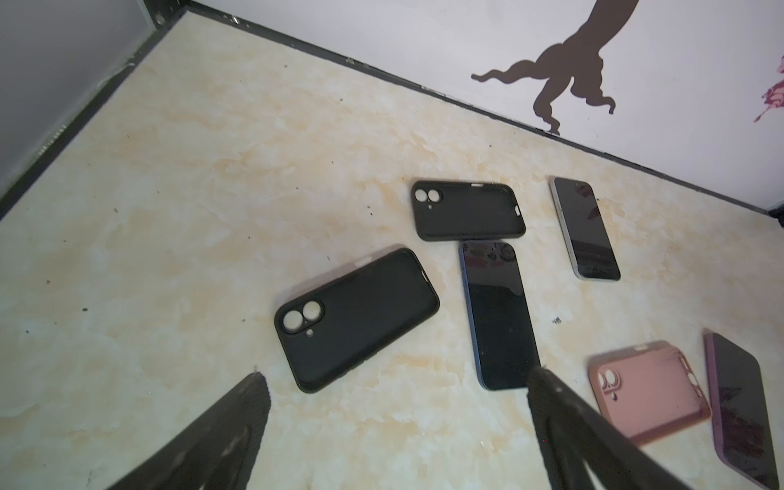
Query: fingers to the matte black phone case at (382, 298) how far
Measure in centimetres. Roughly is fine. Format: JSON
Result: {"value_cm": 18}
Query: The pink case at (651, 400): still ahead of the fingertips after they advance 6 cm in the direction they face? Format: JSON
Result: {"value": true}
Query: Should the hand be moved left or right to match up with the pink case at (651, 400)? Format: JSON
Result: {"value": "right"}
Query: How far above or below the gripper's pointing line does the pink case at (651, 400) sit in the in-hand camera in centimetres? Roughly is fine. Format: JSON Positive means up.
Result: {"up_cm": -21}
